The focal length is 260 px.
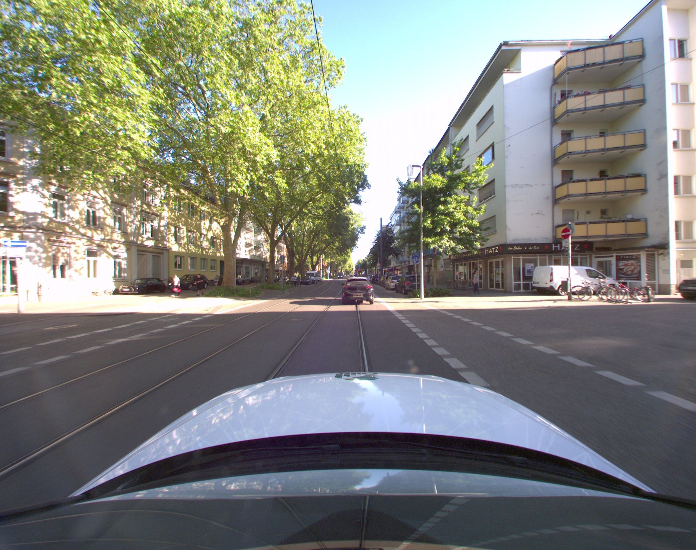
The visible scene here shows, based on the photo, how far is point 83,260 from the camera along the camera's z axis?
67.3 ft

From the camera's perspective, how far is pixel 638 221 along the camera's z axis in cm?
1618

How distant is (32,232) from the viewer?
56.2ft

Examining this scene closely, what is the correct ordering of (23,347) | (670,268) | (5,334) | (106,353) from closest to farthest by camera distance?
(106,353)
(23,347)
(5,334)
(670,268)

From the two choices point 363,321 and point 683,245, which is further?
point 683,245

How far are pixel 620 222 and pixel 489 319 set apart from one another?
15680 mm

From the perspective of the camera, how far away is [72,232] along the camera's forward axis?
778 inches

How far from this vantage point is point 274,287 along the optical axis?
2911 cm

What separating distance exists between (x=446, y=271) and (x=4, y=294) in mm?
35174

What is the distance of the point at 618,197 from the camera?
17472 millimetres

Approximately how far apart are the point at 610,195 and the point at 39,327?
2983 cm

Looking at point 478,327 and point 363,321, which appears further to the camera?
point 363,321

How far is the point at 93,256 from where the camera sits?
80.0ft

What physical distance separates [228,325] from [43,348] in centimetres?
406

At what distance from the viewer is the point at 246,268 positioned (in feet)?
175

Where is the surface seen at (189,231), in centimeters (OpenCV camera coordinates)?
(-2139, -542, 3410)

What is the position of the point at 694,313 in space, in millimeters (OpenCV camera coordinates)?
(11207, 1301, 8541)

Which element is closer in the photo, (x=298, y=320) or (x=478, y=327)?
(x=478, y=327)

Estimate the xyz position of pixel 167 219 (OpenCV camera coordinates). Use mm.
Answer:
(-21187, -6051, 29734)

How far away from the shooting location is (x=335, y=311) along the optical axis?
36.2 ft

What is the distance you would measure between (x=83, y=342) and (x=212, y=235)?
36167mm

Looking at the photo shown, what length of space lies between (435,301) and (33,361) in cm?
1461

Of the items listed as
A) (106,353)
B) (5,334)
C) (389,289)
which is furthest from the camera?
(389,289)
